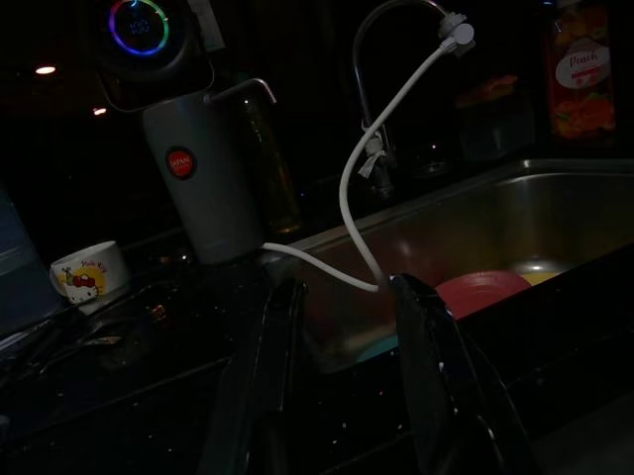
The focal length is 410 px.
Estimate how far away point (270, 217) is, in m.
0.69
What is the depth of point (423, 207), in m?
0.71
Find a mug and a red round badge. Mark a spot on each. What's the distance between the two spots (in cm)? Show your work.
Mug: pixel (93, 274), depth ~ 54.9 cm
Red round badge: pixel (181, 162), depth ~ 57.5 cm
Gap in the image plane ~ 19.3 cm
Depth gap = 57.5 - 54.9 = 2.6 cm
Distance = sqrt(gap in the image plane**2 + depth gap**2) = sqrt(19.3**2 + 2.6**2) = 19.5 cm
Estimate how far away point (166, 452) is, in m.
0.24
